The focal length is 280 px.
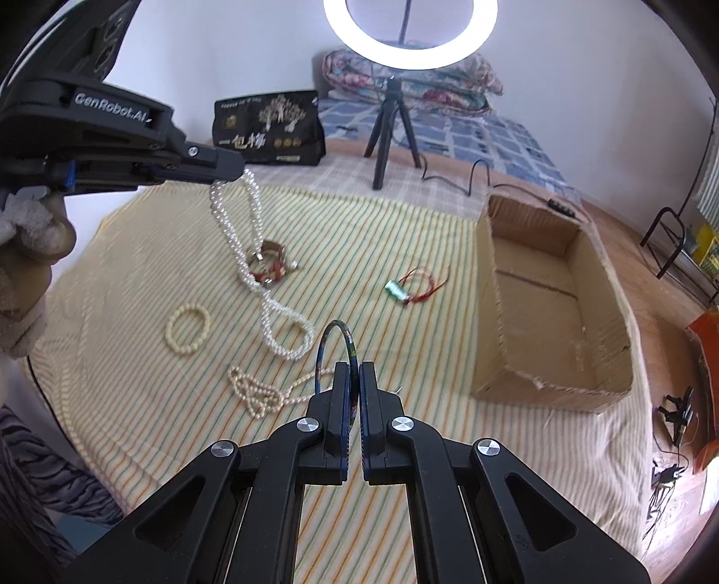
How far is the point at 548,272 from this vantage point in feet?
0.99

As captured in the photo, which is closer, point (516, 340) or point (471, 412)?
point (471, 412)

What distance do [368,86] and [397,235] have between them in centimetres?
95.1

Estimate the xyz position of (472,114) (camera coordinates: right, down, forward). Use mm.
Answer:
(483, -750, 869)

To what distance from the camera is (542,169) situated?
64.0 centimetres

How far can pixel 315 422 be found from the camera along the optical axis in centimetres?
7.7

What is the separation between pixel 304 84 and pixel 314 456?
1.23m

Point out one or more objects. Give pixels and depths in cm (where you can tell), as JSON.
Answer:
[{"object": "open cardboard box", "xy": [553, 355], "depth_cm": 22.8}, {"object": "dark blue bangle", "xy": [335, 335]}, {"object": "cream bead bracelet", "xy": [188, 330]}, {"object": "red cord", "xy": [405, 288]}, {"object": "thin pearl chain", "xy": [261, 391]}, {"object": "necklace", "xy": [252, 252]}]

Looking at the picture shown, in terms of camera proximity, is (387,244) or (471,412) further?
(387,244)

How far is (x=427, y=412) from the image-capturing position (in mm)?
206

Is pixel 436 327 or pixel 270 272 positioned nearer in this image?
pixel 436 327

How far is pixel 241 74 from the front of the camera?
552 mm

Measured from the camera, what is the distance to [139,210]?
382mm

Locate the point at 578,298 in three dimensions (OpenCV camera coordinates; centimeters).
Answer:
(29.5, 0.0, 27.7)

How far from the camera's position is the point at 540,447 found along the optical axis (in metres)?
0.18

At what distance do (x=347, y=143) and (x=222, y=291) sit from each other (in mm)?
459

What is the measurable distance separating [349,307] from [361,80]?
3.514 feet

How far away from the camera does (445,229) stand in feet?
1.16
